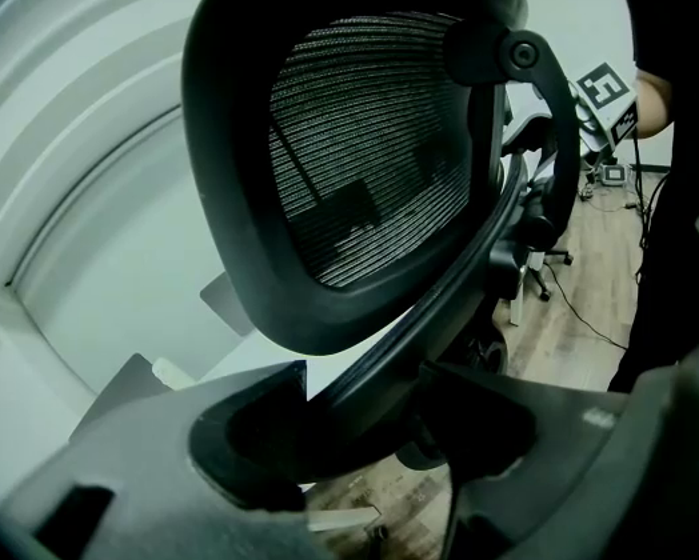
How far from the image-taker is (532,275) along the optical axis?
95.8cm

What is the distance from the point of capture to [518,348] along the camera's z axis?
0.82 metres

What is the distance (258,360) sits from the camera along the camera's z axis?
0.62 m

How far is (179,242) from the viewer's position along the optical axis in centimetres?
71.8

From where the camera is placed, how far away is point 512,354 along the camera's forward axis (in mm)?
818

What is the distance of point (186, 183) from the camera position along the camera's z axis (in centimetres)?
68.2

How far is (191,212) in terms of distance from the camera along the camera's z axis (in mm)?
722

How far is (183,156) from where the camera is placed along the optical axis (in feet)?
2.11

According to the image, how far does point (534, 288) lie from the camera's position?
3.172 feet

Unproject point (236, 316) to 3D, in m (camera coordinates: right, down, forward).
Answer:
(-0.422, 0.141, 0.701)

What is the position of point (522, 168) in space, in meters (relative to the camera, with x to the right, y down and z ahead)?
(0.228, -0.145, 0.191)
